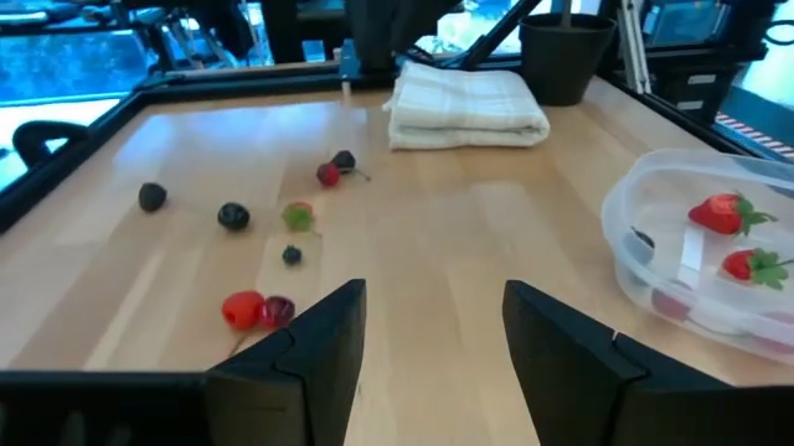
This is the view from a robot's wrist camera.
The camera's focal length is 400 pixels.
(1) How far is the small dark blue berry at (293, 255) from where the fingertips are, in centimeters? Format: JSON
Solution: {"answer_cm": 21.4}
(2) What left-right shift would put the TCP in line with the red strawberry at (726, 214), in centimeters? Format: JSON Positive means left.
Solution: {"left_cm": -23.5}
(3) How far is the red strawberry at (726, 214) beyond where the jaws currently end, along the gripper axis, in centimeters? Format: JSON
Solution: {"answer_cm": 19.0}
